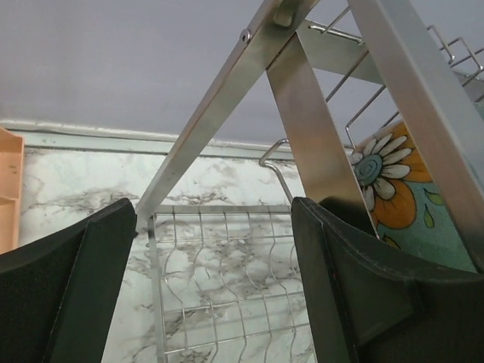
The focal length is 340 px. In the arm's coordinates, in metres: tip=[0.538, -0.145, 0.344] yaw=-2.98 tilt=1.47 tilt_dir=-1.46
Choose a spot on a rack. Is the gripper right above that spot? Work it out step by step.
Rack: pixel (431, 81)
Where the gripper would land: (100, 314)
Offset right in the image ≈ 0.021 m
Offset up in the image ≈ -0.001 m
Image right, in the arm's axes = (cos(yaw), sin(yaw)) = (cos(-2.98), sin(-2.98)) = (-0.987, -0.161)
Image up, in the arm's axes = (-sin(yaw), cos(yaw)) = (0.161, -0.987)
Move = offset right · image right + offset up · image up = 0.021 · (-0.987, -0.161) + (-0.001) · (0.161, -0.987) = (-0.021, -0.002) m
New position = tip + move = (0.538, -0.145) + (-0.021, -0.002) = (0.517, -0.147) m
Distance to move = √((-0.021)² + (-0.002)²) = 0.021 m
Lined up (within 0.02 m)? 0.021 ≥ 0.02, so no
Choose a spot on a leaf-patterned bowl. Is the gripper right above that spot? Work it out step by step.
Leaf-patterned bowl: pixel (405, 203)
Where the gripper would land: (100, 314)
Offset right in the image ≈ 0.067 m
Offset up in the image ≈ -0.006 m (measured in the arm's xy plane; from this camera angle, the point appears above the landing spot)
Image right, in the arm's axes = (cos(yaw), sin(yaw)) = (cos(-2.98), sin(-2.98)) = (-0.987, -0.161)
Image up, in the arm's axes = (-sin(yaw), cos(yaw)) = (0.161, -0.987)
Move = offset right · image right + offset up · image up = 0.067 · (-0.987, -0.161) + (-0.006) · (0.161, -0.987) = (-0.067, -0.005) m
New position = tip + move = (0.538, -0.145) + (-0.067, -0.005) = (0.471, -0.150) m
Distance to move = √((-0.067)² + (-0.005)²) = 0.067 m
Lined up (within 0.02 m)? 0.067 ≥ 0.02, so no
